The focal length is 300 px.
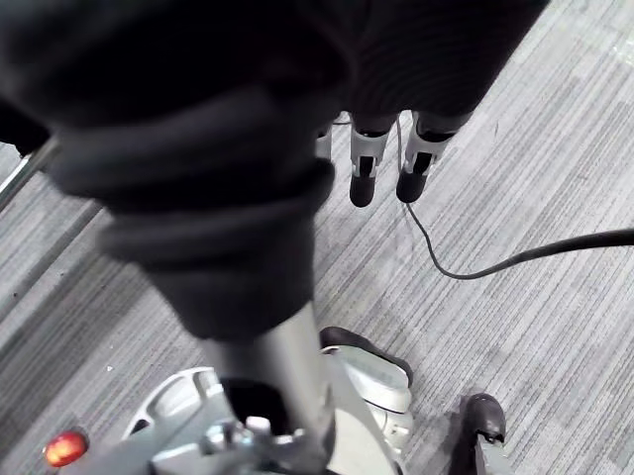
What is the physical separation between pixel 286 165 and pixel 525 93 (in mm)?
815

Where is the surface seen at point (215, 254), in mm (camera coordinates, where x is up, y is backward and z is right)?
(-2, -91, -29)

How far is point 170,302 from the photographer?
10.7 centimetres

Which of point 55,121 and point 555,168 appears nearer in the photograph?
point 55,121

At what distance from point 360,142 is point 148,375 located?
62.2cm

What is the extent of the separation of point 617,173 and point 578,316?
30.9 centimetres

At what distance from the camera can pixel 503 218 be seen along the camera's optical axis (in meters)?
0.601

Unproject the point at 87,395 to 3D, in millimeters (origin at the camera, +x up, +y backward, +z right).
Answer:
(-282, -569, -427)

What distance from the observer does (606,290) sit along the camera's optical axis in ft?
1.795

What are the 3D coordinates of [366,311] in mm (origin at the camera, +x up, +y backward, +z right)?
(-124, -594, 113)

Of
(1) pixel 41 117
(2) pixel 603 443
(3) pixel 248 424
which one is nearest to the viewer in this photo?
(1) pixel 41 117

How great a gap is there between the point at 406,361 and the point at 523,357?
0.207 metres

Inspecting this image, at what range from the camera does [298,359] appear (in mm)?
126

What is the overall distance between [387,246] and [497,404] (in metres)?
0.323

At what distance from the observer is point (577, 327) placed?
540 mm

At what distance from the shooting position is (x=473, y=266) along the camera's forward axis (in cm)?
58.7

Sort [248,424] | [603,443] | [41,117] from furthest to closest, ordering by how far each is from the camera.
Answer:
[603,443] → [248,424] → [41,117]

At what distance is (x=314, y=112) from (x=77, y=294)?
2.399ft

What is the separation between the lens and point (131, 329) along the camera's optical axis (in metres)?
0.590

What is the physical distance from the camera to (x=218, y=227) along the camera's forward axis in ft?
0.284

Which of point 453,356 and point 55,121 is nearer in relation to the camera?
point 55,121

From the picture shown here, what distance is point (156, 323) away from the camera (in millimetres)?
589

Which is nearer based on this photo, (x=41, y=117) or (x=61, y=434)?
(x=41, y=117)
